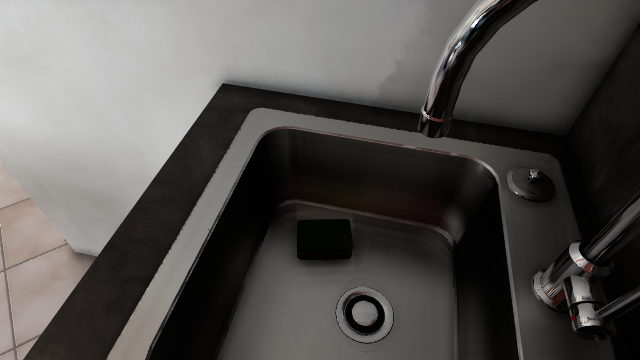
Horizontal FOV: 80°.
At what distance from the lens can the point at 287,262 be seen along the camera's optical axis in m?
0.655

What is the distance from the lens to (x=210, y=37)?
660mm

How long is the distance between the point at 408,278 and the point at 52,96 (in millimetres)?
862

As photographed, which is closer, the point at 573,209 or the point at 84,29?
the point at 573,209

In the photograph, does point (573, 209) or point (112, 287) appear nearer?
point (112, 287)

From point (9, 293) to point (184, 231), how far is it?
1.318m

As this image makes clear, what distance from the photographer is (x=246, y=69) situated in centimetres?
69.1

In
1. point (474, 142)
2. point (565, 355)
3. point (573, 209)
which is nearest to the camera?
point (565, 355)

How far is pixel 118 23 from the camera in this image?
682mm

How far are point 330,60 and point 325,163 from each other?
175 millimetres

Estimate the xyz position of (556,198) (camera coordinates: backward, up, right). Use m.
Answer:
(-0.540, -0.026, 0.335)

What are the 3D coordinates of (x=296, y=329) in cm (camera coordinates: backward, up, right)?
(-57.7, -22.7, -3.6)

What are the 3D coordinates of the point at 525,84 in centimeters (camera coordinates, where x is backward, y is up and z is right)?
(-59.4, 14.9, 32.1)

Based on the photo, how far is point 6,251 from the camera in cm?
146.7

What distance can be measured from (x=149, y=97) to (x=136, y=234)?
413mm

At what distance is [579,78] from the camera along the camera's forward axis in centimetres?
56.9

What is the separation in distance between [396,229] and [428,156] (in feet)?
0.540

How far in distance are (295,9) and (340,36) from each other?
0.265 ft

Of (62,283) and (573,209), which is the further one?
(62,283)

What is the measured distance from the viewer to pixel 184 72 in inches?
28.65

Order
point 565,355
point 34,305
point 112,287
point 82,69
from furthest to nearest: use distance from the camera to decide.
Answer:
point 34,305
point 82,69
point 112,287
point 565,355

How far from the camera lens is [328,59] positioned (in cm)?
64.0

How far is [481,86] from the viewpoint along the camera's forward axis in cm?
61.3
